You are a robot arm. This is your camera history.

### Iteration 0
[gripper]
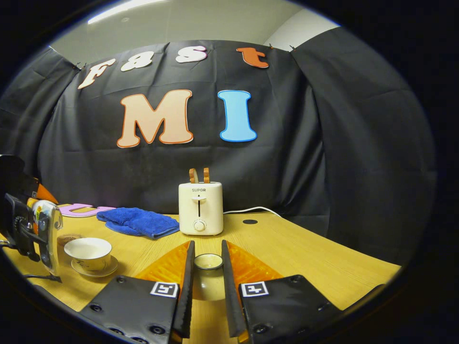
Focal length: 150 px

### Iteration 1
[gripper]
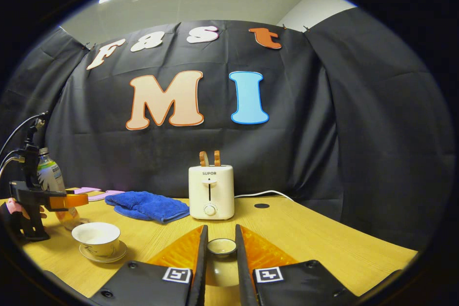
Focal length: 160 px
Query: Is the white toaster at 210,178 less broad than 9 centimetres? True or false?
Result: False.
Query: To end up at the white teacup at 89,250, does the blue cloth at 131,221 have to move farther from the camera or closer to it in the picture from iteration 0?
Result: Closer.
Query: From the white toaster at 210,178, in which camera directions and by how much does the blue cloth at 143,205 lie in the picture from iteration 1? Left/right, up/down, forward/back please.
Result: 23.0 centimetres to the left; 11.4 centimetres down; 2.8 centimetres forward.
